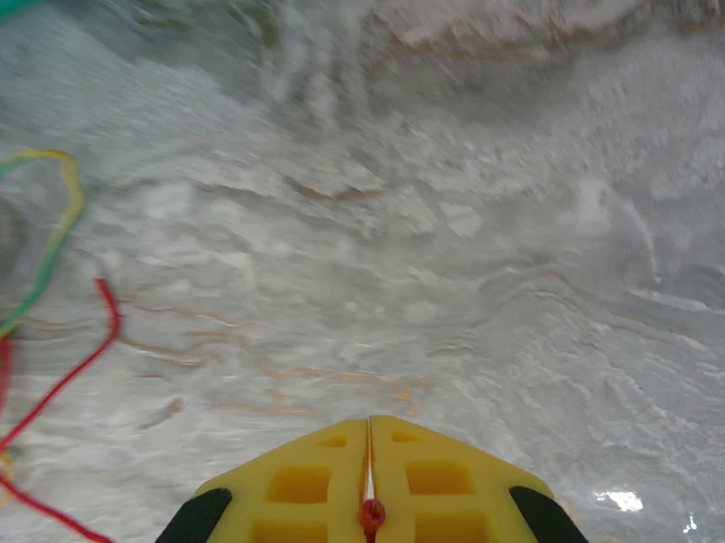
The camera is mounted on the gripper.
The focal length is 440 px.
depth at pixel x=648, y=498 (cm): 15.2
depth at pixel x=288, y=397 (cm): 17.7
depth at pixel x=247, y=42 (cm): 18.7
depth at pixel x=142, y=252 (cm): 19.3
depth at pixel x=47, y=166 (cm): 20.4
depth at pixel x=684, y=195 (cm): 15.3
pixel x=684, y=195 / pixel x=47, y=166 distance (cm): 26.6
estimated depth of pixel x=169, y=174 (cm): 19.2
